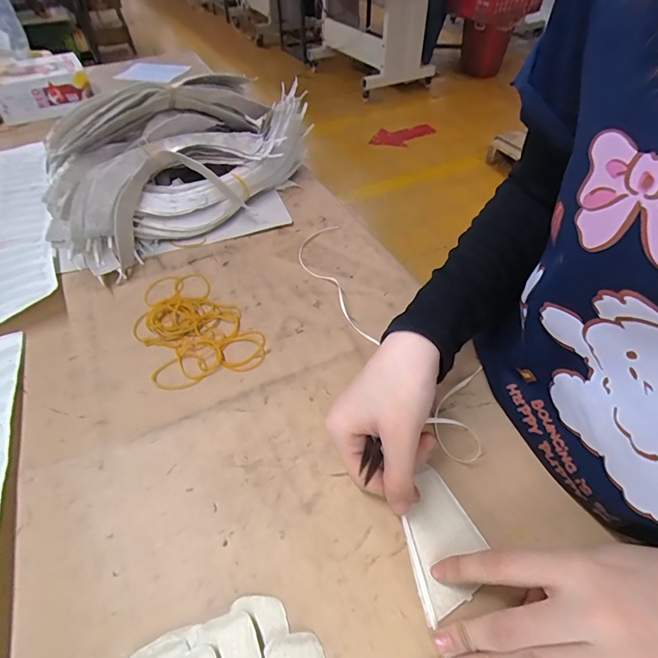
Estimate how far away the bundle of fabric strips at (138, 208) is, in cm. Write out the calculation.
Endpoints: (47, 233), (304, 94)
Real size: about 37.1 cm
Apparent size = sqrt((304 - 47)^2 + (233 - 94)^2) = 292 px
Focal length: about 410 px
Distance from the camera = focal length * real size / apparent size = 410 * 37.1 / 292 = 52.1 cm
